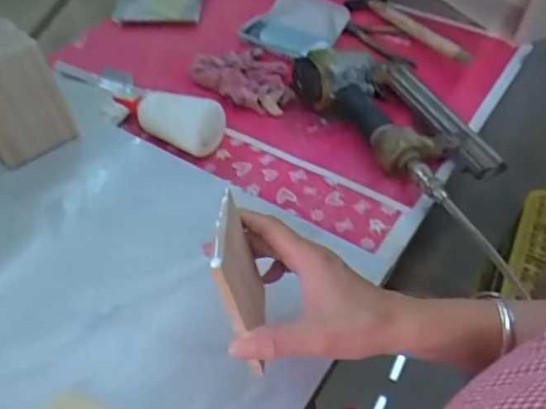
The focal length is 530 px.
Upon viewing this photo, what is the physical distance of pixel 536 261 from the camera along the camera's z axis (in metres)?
1.039

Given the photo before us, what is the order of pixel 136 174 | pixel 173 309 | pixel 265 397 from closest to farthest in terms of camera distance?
pixel 265 397
pixel 173 309
pixel 136 174

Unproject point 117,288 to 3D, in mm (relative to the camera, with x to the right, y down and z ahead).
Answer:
(-140, 76, 472)

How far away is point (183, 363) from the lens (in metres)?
0.435

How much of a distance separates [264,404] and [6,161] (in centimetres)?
38.8

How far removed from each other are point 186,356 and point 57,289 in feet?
0.447

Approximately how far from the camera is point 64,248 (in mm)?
507

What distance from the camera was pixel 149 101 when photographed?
0.646 m

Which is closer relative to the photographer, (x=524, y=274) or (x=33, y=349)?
(x=33, y=349)

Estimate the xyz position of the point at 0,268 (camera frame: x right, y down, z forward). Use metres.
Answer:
(-0.252, 0.059, 0.479)

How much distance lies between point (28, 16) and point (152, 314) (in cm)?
73.5

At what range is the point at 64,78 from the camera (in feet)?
2.342

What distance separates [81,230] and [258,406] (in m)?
0.252

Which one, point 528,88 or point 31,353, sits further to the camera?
point 528,88

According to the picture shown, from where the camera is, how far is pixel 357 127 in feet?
2.115

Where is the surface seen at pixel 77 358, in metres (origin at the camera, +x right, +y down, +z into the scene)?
(-0.160, 0.127, 0.427)

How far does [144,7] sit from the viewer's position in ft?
2.929

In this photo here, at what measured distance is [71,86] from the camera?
0.700 m

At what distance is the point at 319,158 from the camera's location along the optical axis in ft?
2.032

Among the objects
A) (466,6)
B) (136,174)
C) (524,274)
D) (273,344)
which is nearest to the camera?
(273,344)

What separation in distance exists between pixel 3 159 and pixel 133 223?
0.176 meters

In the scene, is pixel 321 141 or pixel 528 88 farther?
pixel 528 88

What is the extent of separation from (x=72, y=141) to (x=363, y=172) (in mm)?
334
